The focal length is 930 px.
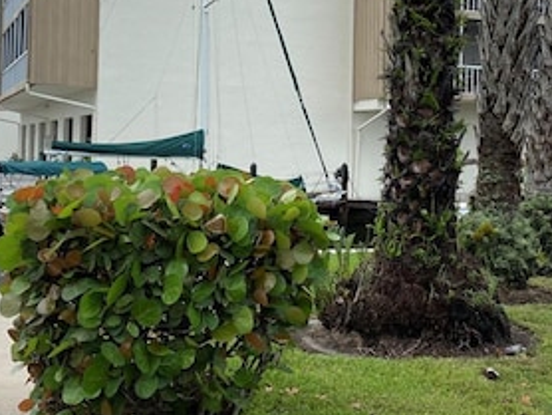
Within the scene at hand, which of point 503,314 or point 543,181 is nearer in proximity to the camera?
point 503,314

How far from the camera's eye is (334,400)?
6.01 metres

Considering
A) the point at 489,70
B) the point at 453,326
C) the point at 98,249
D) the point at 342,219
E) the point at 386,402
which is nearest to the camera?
the point at 98,249

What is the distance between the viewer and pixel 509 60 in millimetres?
11374

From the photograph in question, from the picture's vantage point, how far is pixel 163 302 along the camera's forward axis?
4140 millimetres

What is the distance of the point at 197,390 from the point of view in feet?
14.6

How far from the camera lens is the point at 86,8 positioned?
86.7 ft

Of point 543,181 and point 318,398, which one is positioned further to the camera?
point 543,181

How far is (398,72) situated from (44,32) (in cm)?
2053

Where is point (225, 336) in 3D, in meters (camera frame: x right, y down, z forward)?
(-0.22, 0.57, 4.21)

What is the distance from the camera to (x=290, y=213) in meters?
4.37

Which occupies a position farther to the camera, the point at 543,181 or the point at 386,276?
the point at 543,181

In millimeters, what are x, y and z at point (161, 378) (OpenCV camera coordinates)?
(-503, 752, 4267)

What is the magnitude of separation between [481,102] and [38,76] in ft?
57.6

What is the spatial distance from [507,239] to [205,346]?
255 inches

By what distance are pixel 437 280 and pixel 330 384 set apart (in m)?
1.56

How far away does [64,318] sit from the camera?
4272mm

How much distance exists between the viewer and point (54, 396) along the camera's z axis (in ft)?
14.8

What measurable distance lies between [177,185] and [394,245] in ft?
11.8

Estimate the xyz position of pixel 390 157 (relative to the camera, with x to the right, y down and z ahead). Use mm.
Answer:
(954, -414, 7690)

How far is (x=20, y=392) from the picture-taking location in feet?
22.1

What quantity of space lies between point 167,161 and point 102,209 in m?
22.5

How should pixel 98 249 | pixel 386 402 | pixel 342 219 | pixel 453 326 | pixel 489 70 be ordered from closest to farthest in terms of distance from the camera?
pixel 98 249 < pixel 386 402 < pixel 453 326 < pixel 489 70 < pixel 342 219
